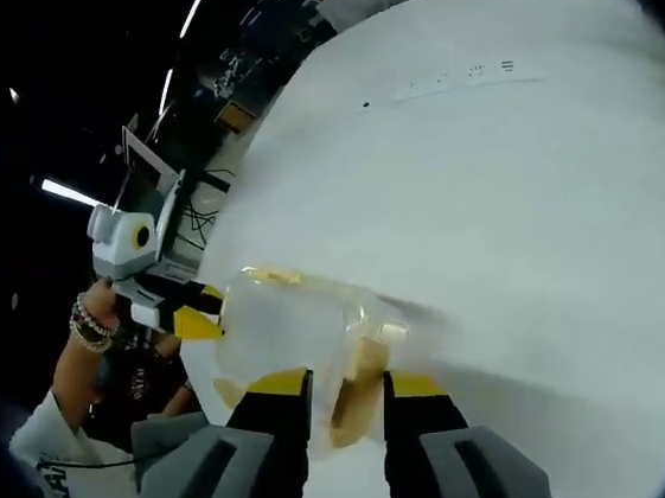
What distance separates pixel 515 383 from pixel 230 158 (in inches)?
181.81

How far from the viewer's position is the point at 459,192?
0.182 metres

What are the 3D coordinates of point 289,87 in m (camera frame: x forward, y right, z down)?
(0.733, -0.152, -0.564)

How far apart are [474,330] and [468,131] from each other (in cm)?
17.6

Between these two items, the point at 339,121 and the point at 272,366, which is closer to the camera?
the point at 272,366

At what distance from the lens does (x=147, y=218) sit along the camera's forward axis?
0.748 feet

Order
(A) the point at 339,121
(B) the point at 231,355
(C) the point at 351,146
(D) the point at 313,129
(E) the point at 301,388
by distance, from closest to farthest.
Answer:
(E) the point at 301,388 < (B) the point at 231,355 < (C) the point at 351,146 < (A) the point at 339,121 < (D) the point at 313,129

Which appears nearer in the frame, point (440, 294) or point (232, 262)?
point (440, 294)

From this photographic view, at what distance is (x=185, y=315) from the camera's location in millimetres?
192

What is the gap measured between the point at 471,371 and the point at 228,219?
1.893 ft

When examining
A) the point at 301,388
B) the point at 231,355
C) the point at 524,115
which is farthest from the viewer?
the point at 231,355

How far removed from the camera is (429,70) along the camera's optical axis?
26.1 centimetres

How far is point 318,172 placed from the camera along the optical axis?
342 millimetres

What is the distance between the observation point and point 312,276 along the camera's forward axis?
0.887 ft

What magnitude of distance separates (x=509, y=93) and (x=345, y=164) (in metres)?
0.215

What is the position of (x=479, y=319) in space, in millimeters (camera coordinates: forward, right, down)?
(139, 96, 45)

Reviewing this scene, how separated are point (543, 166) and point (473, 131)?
7.8cm

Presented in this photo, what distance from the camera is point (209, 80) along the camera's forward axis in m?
3.949

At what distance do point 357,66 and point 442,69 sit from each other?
246 mm

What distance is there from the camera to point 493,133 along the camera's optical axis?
172mm

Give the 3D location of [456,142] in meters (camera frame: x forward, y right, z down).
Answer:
(0.198, 0.114, -0.100)

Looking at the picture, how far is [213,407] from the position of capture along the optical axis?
0.341 meters

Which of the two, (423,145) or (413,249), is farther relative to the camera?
(423,145)
